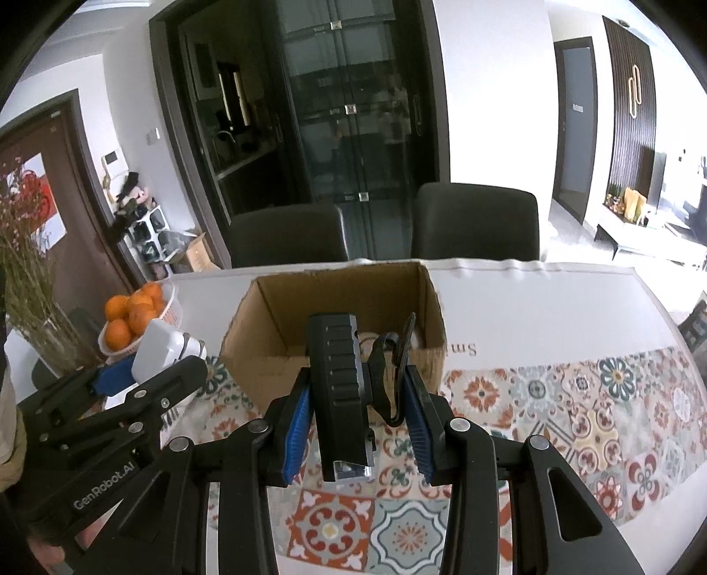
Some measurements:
Ranking the surface at column 374, row 270 and the surface at column 271, row 419 by depth, the farther comes out as the surface at column 374, row 270.
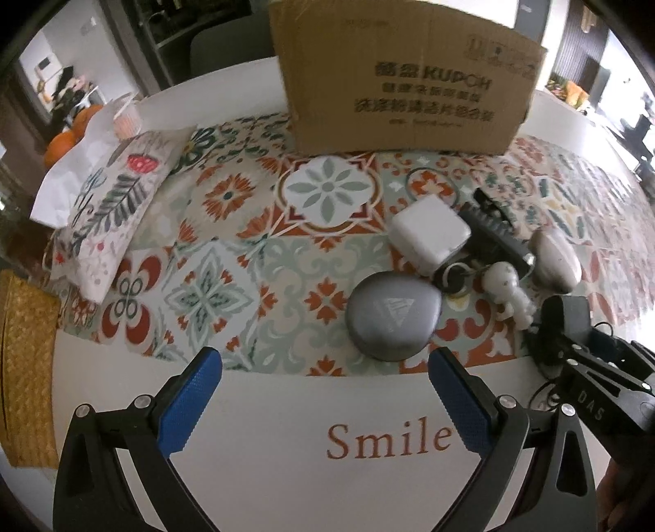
Ranking the surface at column 513, row 283 and the surface at column 435, row 164 by depth, the farther comes out as the surface at column 435, row 164.
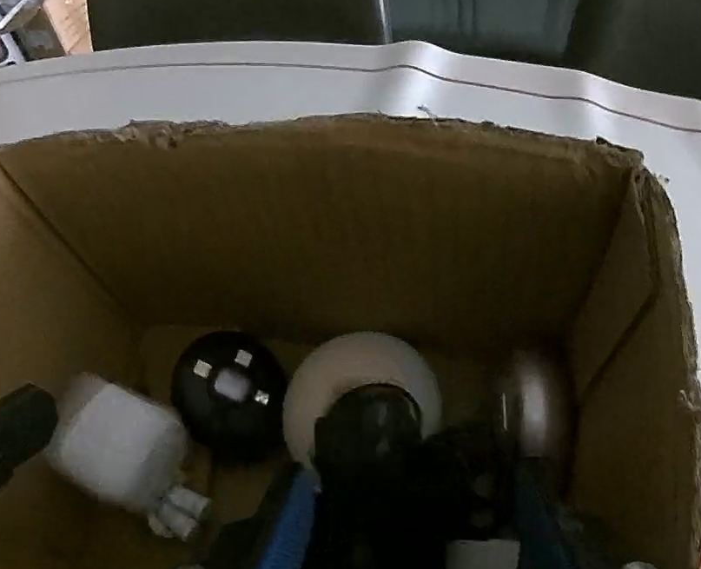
Ranking the surface at column 468, row 417 and the surface at column 671, row 12 by depth, the farther comes out as the surface at column 671, row 12.
